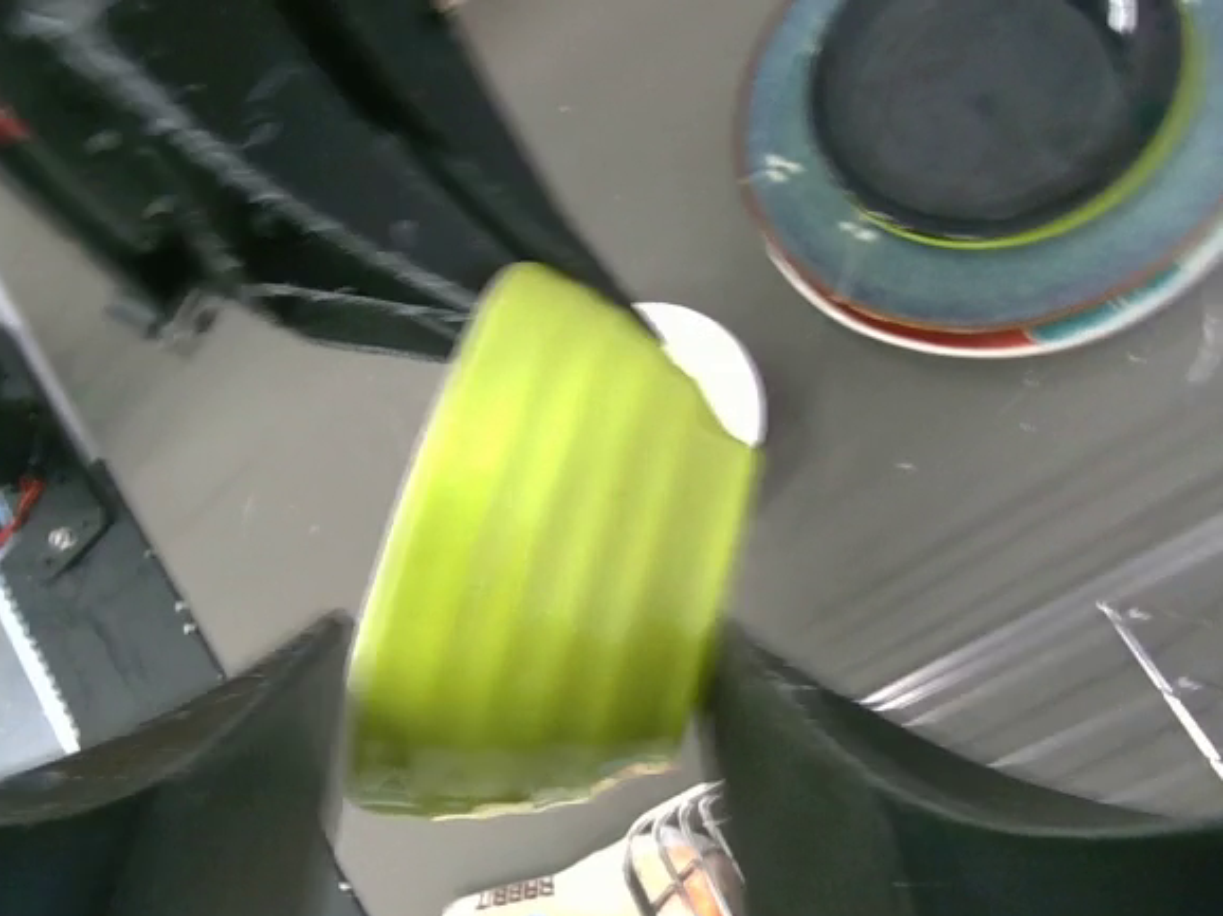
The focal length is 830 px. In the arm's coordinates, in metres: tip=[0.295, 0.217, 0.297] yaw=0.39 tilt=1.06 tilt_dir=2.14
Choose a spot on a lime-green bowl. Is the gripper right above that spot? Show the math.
Lime-green bowl: pixel (542, 612)
Where the gripper would land: (525, 627)
Gap right in the image: about 0.013 m
Gap up in the image: about 0.001 m
Image right, in the arm's axes = (cos(yaw), sin(yaw)) = (cos(0.39), sin(0.39)) = (0.925, 0.380)
Image up, in the arm's axes = (-sin(yaw), cos(yaw)) = (-0.380, 0.925)
Move = gap right * image right + gap up * image up = 0.013 * (0.925, 0.380) + 0.001 * (-0.380, 0.925) = (0.012, 0.006) m
Target = tip + move = (0.295, 0.217) + (0.012, 0.006) = (0.307, 0.223) m
Length of the move = sqrt(0.012^2 + 0.006^2) = 0.013 m
Lined up (within 0.02 m)? 0.013 < 0.02, so yes
